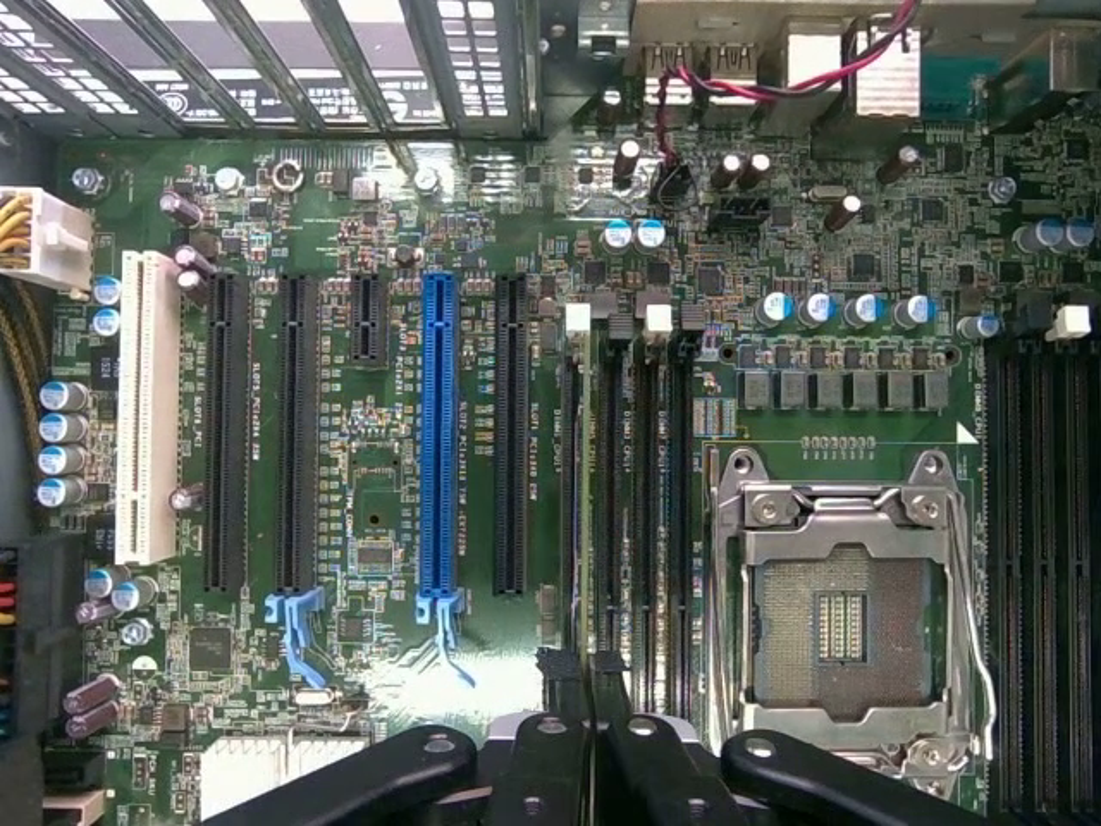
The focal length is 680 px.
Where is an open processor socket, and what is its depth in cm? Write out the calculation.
Position in the image: (842, 610)
Endpoints: (707, 620), (975, 623)
Size in pixels = √((975 - 707)² + (623 - 620)²) = 268 px
True size ≈ 7.9 cm
Depth = focal length × true size / size in pixels = 680 × 7.9 / 268 = 20.0 cm
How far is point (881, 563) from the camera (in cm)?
19.7
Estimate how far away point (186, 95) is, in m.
0.181
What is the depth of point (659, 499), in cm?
19.9
